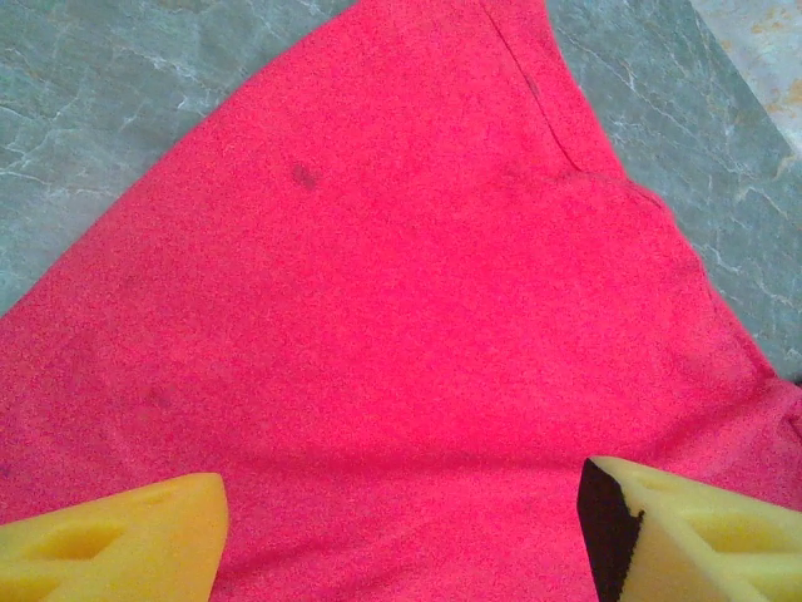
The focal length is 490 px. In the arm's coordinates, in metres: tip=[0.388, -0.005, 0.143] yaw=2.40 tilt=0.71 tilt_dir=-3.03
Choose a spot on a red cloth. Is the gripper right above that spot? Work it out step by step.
Red cloth: pixel (394, 294)
Spot straight below the gripper: (252, 404)
Offset right in the picture: about 0.067 m
Offset up in the picture: about 0.048 m
Picture right, in the arm's axes = (cos(yaw), sin(yaw)) = (cos(2.40), sin(2.40)) = (-0.737, 0.675)
Picture up, in the arm's axes = (-sin(yaw), cos(yaw)) = (-0.675, -0.737)
Move = offset right * picture right + offset up * picture up = 0.067 * (-0.737, 0.675) + 0.048 * (-0.675, -0.737) = (-0.082, 0.010) m
Goal = tip + move = (0.388, -0.005) + (-0.082, 0.010) = (0.306, 0.005) m
Distance to move = sqrt((-0.082)^2 + 0.010^2) = 0.083 m
Lined up (within 0.02 m)? 0.083 >= 0.02, so no
